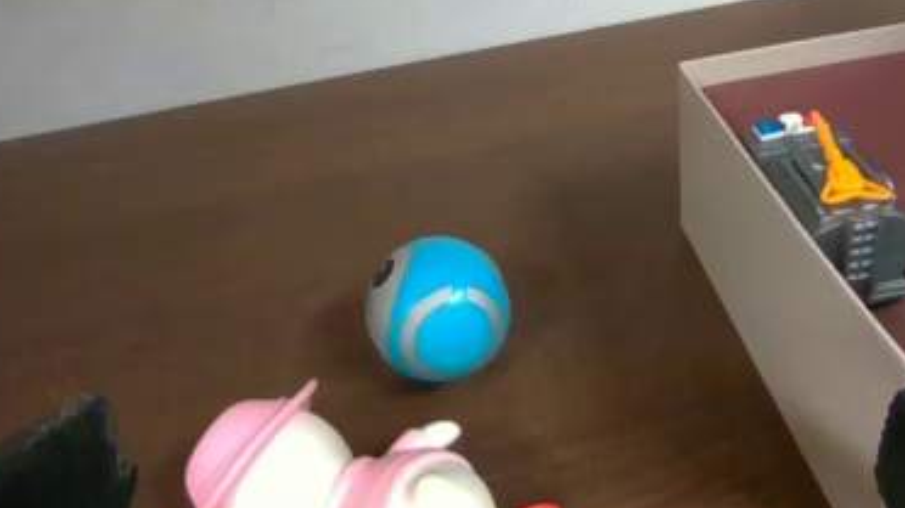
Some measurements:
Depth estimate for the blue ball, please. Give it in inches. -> 11.9in
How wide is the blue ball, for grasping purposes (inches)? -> 2.2in
